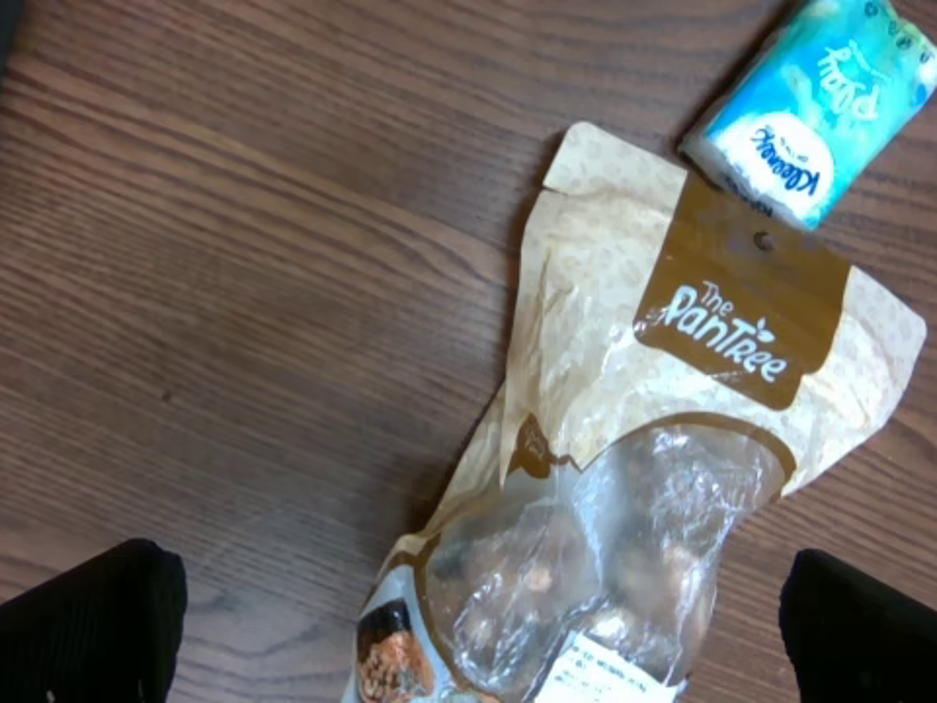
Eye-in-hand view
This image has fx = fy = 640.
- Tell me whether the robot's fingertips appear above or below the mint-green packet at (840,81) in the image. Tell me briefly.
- The robot's fingertips appear below the mint-green packet at (840,81) in the image.
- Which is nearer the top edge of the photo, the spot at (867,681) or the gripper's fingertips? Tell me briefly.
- The gripper's fingertips are closer to the top edge than the spot at (867,681).
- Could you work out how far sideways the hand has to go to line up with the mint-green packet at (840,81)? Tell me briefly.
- Roughly 120mm right.
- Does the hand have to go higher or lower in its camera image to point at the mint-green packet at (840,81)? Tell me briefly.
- Up.
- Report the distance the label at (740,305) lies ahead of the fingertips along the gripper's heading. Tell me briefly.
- 120mm from the fingertips.
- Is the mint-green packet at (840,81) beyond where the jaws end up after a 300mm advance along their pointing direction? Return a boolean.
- False
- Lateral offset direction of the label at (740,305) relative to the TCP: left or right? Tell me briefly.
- Right, as far as I can tell.
